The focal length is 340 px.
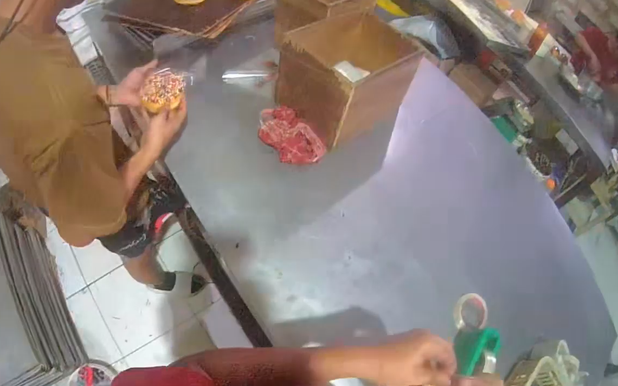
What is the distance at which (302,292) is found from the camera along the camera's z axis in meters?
0.653

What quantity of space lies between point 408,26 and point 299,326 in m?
1.822

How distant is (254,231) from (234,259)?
7.6 cm

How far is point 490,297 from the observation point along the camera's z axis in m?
0.747

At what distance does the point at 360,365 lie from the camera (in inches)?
14.96

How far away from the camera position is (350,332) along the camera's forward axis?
63.3cm

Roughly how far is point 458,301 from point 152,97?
2.726 ft

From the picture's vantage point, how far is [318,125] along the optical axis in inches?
30.92

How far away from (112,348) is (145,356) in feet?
0.512

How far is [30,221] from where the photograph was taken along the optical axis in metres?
1.197

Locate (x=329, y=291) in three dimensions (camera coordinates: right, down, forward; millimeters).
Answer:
(45, 198, 660)

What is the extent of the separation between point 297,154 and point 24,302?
1058 millimetres

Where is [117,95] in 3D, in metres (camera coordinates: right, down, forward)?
(-0.422, -0.234, 0.646)

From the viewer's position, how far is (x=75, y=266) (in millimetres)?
1299

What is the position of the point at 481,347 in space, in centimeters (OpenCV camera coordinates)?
(37.5, 30.1, 57.4)

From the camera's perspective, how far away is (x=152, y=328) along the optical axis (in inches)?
50.14

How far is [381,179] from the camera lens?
80.9 cm

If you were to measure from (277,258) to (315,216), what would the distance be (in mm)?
129
